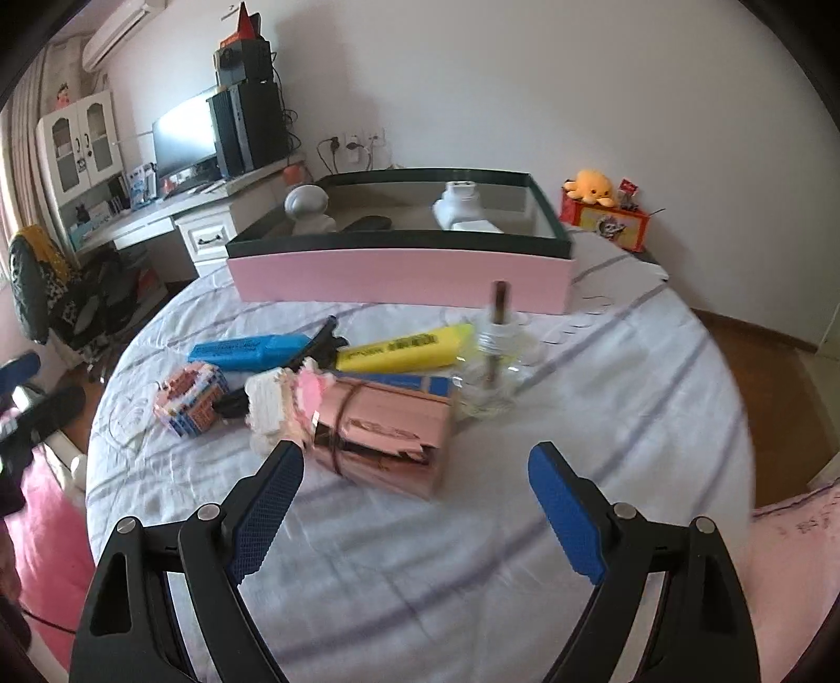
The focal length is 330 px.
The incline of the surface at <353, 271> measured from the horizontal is 89 degrees.
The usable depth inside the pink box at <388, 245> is 5 cm.
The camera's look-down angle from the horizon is 40 degrees.
